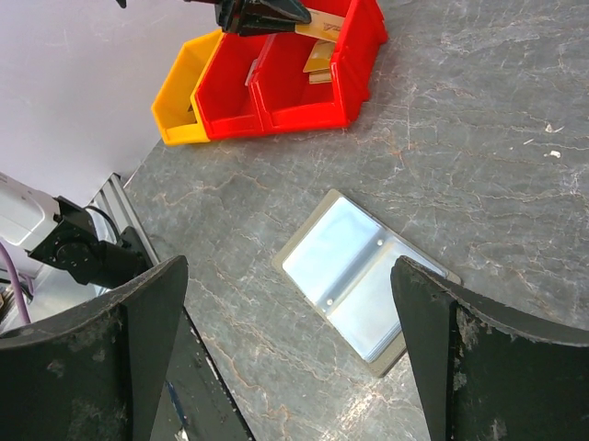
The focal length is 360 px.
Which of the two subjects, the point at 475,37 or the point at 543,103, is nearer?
the point at 543,103

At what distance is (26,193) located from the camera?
1.368 feet

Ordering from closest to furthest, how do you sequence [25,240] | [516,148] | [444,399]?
[444,399]
[516,148]
[25,240]

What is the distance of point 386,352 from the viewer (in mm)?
288

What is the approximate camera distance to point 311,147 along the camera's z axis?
1.463ft

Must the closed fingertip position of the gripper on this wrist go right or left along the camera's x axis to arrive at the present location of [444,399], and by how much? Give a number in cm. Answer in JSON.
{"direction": "right", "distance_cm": 4.5}

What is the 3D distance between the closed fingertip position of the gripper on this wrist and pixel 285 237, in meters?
0.26

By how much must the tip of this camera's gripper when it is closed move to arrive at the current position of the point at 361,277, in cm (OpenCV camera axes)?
(6.4, 3.2, 17.5)

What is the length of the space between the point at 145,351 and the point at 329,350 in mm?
240

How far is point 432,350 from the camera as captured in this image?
0.354 ft

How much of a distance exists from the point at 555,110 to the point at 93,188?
31.23 inches

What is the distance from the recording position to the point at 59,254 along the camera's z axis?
43.6cm

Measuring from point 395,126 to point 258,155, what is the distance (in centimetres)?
19.7

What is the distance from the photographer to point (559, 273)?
0.25m

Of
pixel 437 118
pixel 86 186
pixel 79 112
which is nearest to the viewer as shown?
pixel 437 118

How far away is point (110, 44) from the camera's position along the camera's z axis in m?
0.65

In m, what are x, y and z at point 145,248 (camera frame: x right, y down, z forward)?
(-0.230, 0.042, 0.563)

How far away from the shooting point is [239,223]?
1.520 ft

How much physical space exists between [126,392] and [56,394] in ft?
0.10

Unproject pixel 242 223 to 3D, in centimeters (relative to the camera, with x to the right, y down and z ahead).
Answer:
(-6.4, 0.2, 46.1)

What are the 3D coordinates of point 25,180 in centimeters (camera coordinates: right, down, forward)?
(-51.6, -8.0, 68.7)

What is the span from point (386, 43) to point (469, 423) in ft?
1.51

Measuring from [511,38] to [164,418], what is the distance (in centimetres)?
53.4

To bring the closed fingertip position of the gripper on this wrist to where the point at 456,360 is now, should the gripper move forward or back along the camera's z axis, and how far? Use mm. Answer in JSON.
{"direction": "back", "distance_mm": 57}

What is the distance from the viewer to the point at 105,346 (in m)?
0.09

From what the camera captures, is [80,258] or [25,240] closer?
[25,240]

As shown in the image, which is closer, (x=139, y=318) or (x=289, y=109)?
(x=139, y=318)
